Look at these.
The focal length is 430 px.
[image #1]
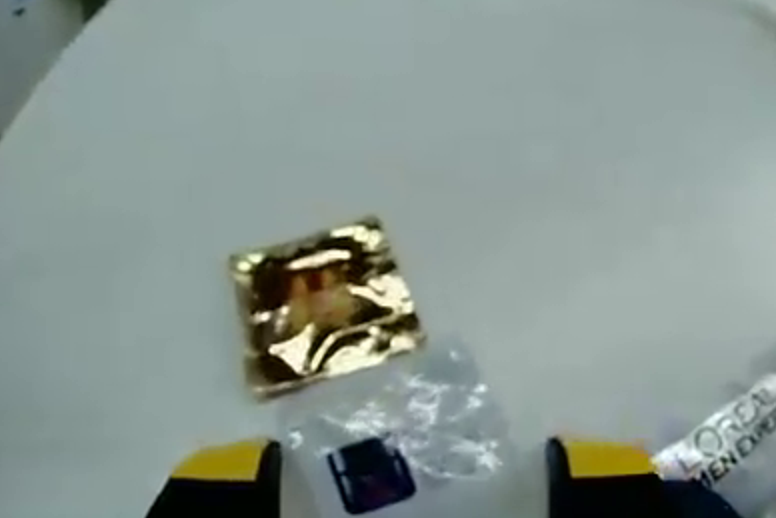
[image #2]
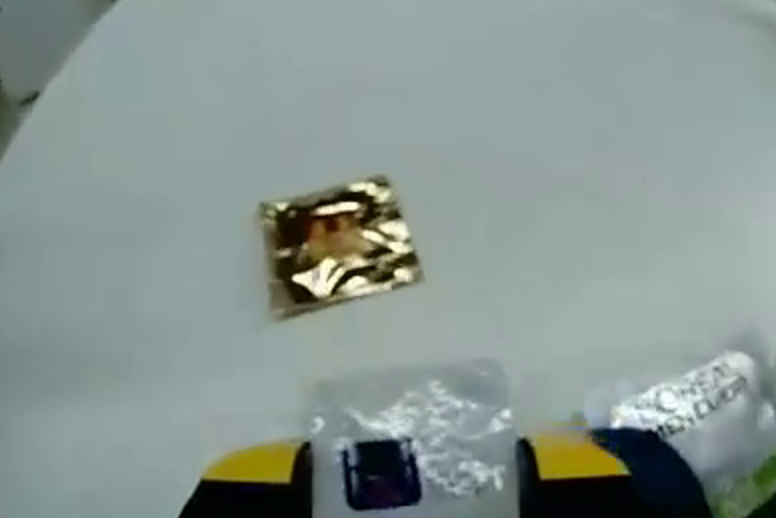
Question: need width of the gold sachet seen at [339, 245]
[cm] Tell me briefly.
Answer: 6.4 centimetres, roughly.

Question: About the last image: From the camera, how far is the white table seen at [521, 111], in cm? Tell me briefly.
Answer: It's roughly 24.1 centimetres from the lens.

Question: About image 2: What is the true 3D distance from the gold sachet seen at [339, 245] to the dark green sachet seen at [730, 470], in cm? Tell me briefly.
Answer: ~19.7 centimetres

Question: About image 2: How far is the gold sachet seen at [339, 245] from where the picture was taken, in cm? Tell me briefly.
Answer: 18.3 centimetres from the camera.

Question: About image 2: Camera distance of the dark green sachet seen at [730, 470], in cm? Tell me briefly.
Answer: The camera is 11.7 centimetres from the dark green sachet seen at [730, 470].

